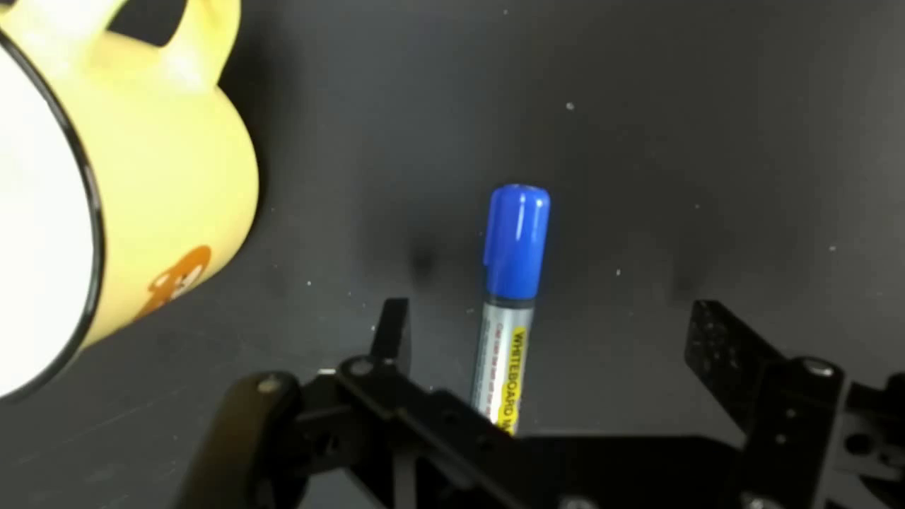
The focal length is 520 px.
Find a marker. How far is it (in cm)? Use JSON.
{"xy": [520, 202], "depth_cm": 16.7}
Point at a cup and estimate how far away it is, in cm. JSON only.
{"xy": [130, 165], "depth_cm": 10.9}
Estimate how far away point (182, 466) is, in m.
0.215
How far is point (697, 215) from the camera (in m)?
0.174
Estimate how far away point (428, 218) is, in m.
0.181
